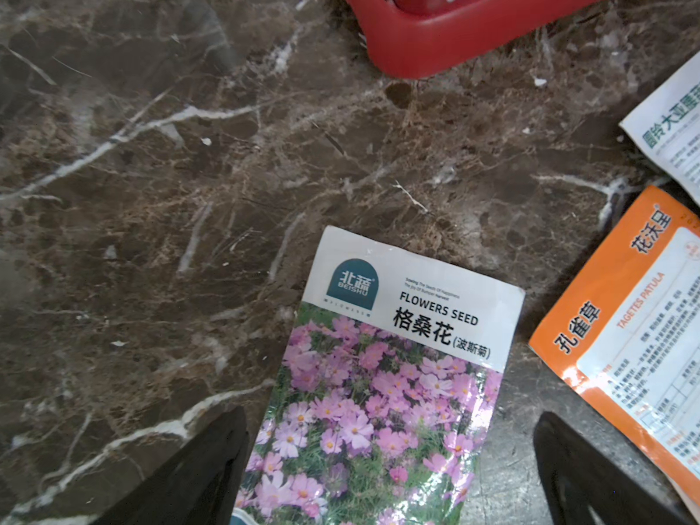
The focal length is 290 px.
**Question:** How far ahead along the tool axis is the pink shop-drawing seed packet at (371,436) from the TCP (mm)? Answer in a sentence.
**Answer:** The axial distance from the jaws to the pink shop-drawing seed packet at (371,436) is 36 mm.

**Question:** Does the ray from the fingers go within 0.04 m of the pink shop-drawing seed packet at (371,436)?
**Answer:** No.

